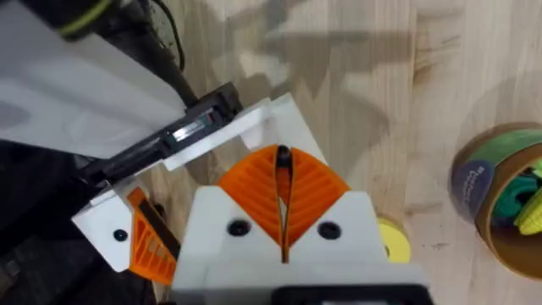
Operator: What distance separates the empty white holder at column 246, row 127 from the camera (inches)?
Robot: 7.1
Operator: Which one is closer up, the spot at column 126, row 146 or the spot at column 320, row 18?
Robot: spot at column 126, row 146
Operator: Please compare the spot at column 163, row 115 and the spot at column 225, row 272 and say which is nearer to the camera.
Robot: spot at column 225, row 272
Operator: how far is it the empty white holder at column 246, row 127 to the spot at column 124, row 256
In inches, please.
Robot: 5.4
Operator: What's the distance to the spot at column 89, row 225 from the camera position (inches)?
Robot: 8.5
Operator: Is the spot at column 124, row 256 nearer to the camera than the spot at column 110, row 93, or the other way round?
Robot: spot at column 110, row 93
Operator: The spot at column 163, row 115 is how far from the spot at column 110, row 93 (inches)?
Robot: 1.5
